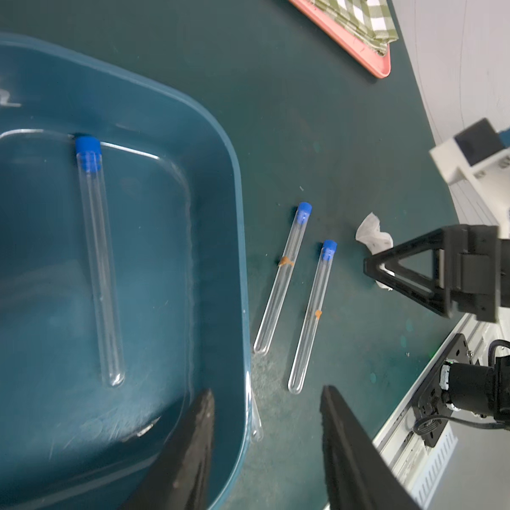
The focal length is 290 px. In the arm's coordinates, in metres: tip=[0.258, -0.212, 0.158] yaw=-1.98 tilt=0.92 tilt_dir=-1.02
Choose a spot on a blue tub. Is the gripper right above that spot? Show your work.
Blue tub: at (236, 246)
Spot straight below the gripper: (148, 363)
Error right in the image ≈ 0.034 m
Error up in the image ≈ 0.073 m
Image right, in the arm's axes = (cos(yaw), sin(yaw)) = (cos(-1.98), sin(-1.98)) = (-0.398, -0.917)
Image up, in the arm's axes = (-sin(yaw), cos(yaw)) = (0.917, -0.398)
Move = error right · image right + error up · image up = 0.034 · (-0.398, -0.917) + 0.073 · (0.917, -0.398) = (0.053, -0.060) m
Target = tip + move = (0.258, -0.212) + (0.053, -0.060) = (0.311, -0.272) m
Distance to move = √(0.053² + (-0.060)²) = 0.080 m
Lined up (within 0.02 m)? 0.080 ≥ 0.02, so no
